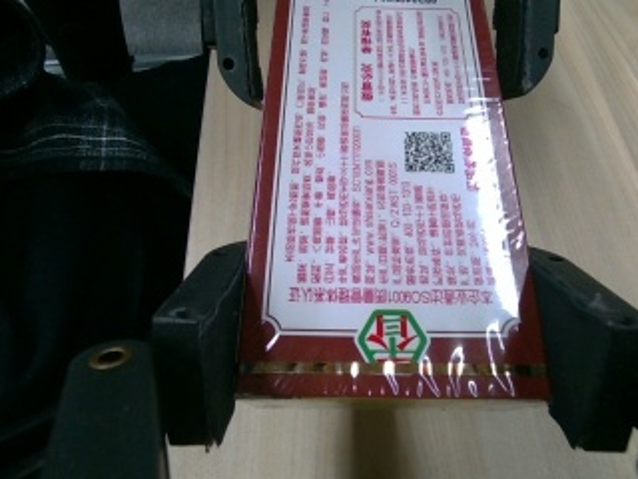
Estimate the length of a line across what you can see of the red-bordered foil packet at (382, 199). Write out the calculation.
True span: about 5.0 cm
Edges: (256, 199), (517, 199)
Apparent span = 517 - 256 = 261 px
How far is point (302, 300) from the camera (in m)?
0.074
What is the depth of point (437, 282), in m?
0.076
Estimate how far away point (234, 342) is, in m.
0.070
